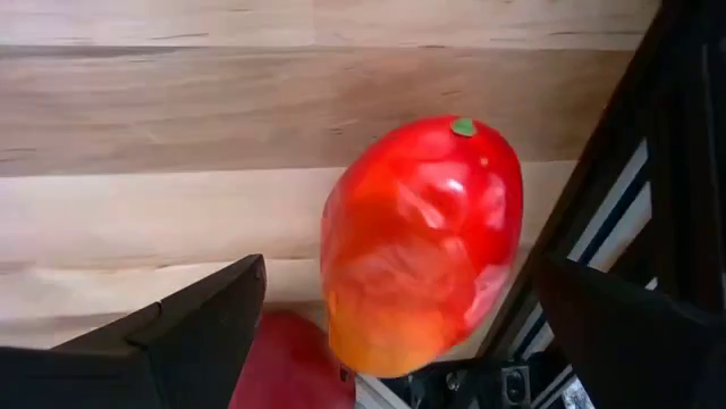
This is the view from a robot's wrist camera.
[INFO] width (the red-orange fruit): 6 cm
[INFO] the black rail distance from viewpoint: 15 cm
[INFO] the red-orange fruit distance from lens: 10 cm
